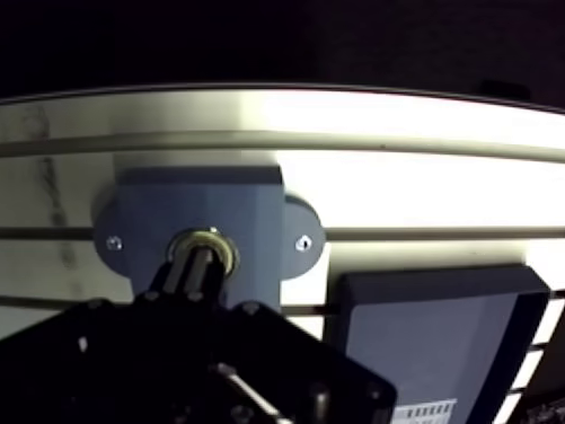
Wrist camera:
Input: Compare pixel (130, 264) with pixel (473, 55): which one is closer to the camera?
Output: Pixel (130, 264)
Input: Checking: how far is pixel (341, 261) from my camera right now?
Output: 23.3 cm
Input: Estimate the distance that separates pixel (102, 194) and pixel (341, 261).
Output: 13.1 cm
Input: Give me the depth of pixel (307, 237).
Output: 21.5 cm
